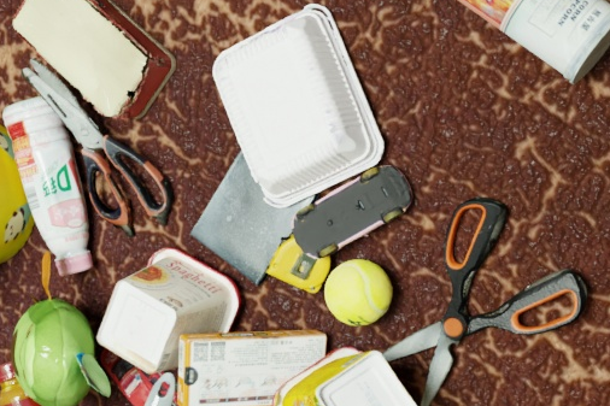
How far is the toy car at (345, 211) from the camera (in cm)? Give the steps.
Opposite edges: (297, 242), (407, 180)
True size across the line of sight ≈ 12.4 cm
Size in the image = √((407 − 297)² + (242 − 180)²) = 126 px
Focal length ≈ 1110 px
Depth = focal length × true size ÷ size in the image = 1110 × 12.4 ÷ 126 = 109.2 cm
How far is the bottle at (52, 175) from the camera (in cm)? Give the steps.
Opposite edges: (27, 99), (79, 273)
True size across the line of sight ≈ 20.3 cm
Size in the image = √((79 − 27)² + (273 − 99)²) = 182 px
Depth = focal length × true size ÷ size in the image = 1110 × 20.3 ÷ 182 = 123.8 cm
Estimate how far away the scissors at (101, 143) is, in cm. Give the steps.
Opposite edges: (22, 74), (170, 211)
True size across the line of sight ≈ 21.8 cm
Size in the image = √((170 − 22)² + (211 − 74)²) = 202 px
Depth = focal length × true size ÷ size in the image = 1110 × 21.8 ÷ 202 = 119.8 cm
